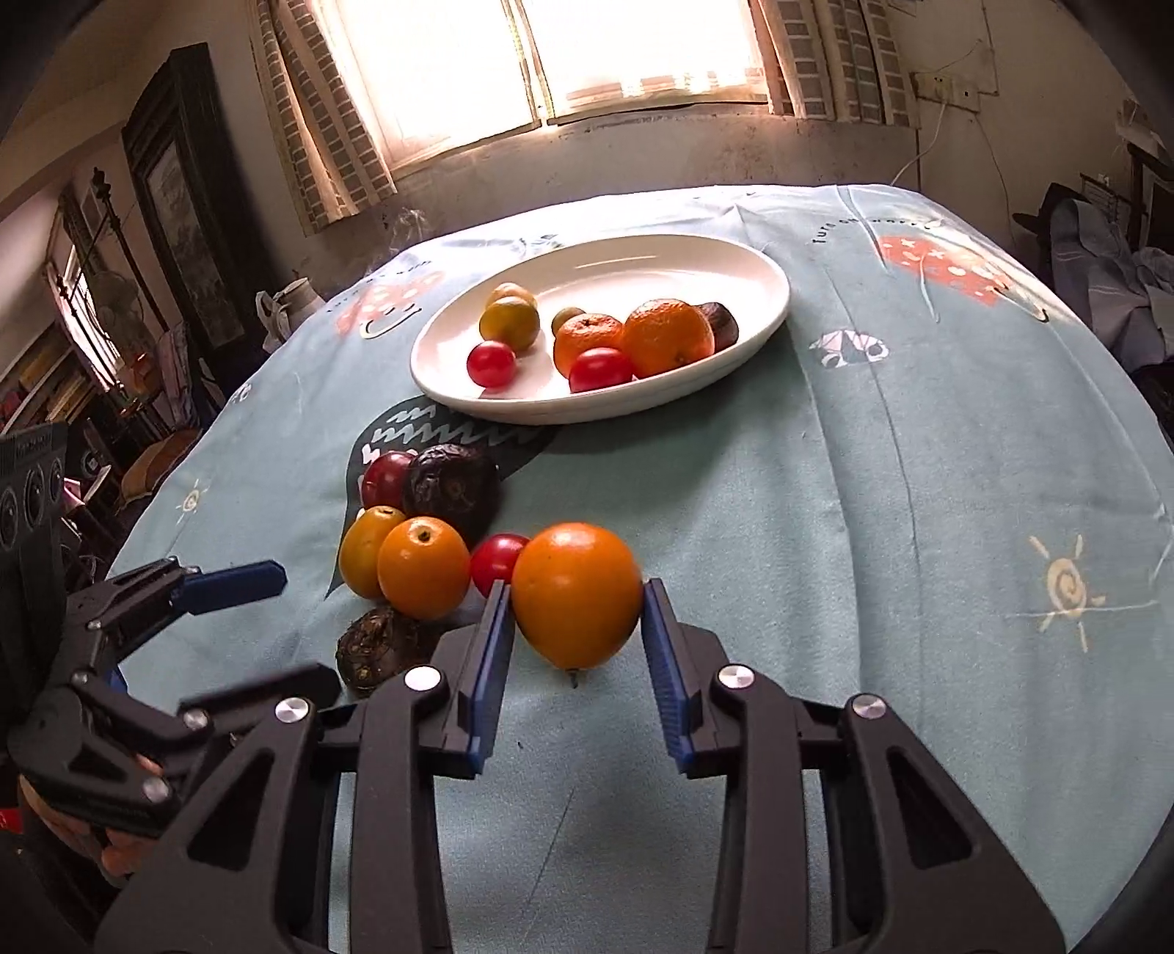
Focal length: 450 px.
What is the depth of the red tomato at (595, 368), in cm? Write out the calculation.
Real size ~ 2.9 cm
Edge pixels: (569, 374), (630, 361)
Size in the image = sqrt((630 - 569)**2 + (374 - 361)**2) = 62 px
Distance from the camera = focal length * real size / size in the image = 450 * 2.9 / 62 = 21.0 cm
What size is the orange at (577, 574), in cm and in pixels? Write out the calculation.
Real size ~ 3.9 cm
Edge pixels: (577, 522), (577, 668)
Size in the image = 668 - 522 = 146 px
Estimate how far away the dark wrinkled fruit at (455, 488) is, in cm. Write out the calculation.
Real size ~ 4.4 cm
Edge pixels: (411, 464), (496, 510)
Size in the image = sqrt((496 - 411)**2 + (510 - 464)**2) = 97 px
Distance from the camera = focal length * real size / size in the image = 450 * 4.4 / 97 = 20.4 cm
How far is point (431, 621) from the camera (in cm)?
15.9
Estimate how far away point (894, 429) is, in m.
0.168
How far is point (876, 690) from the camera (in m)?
0.103
